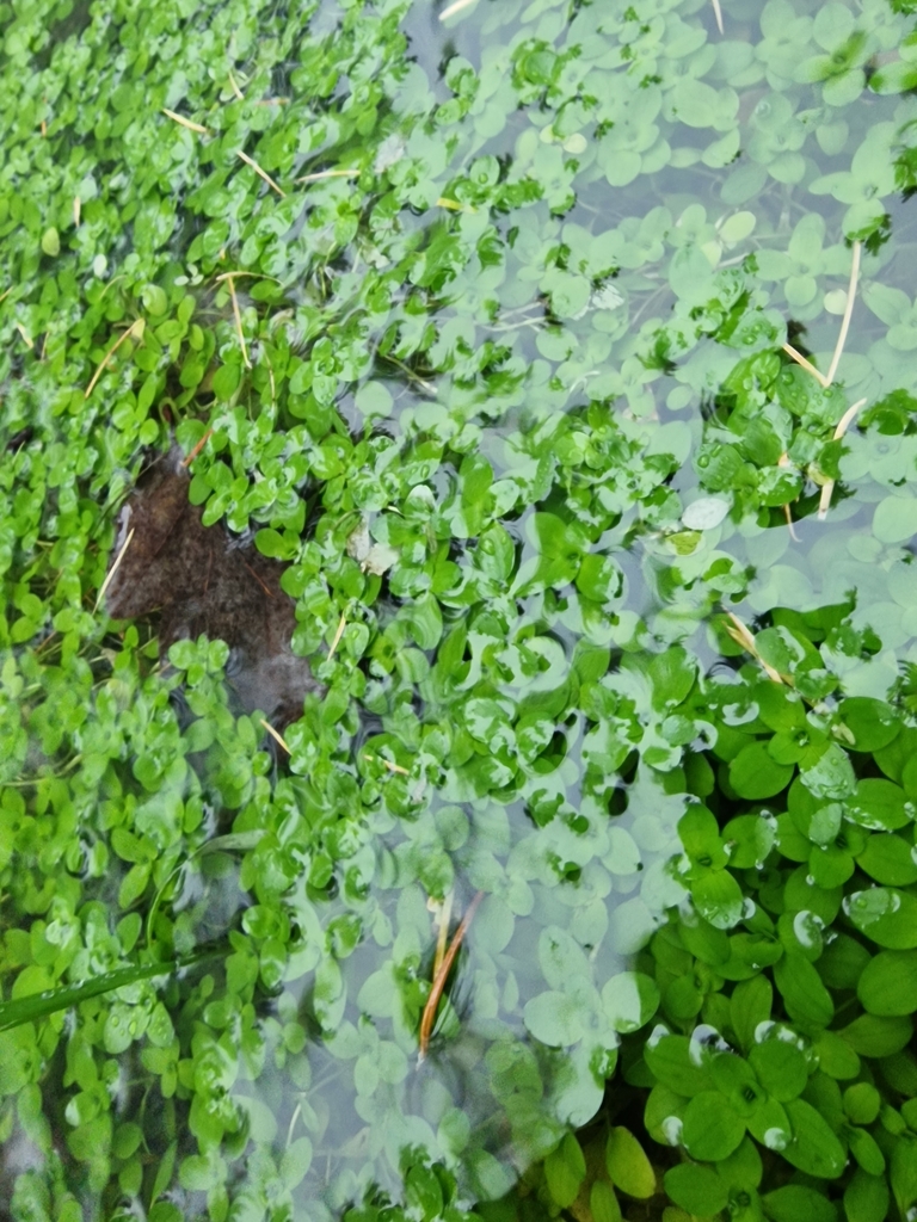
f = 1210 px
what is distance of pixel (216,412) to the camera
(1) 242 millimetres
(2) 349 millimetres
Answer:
2
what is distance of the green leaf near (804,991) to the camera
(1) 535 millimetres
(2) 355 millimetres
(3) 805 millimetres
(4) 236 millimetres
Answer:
4
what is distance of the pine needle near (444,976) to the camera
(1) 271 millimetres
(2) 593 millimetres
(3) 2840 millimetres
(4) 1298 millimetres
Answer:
1
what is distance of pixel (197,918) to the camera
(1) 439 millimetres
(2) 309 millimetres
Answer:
2
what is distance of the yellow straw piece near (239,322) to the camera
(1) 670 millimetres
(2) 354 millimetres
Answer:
2
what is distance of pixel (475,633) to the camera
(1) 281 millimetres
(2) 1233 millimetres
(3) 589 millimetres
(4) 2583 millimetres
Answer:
1
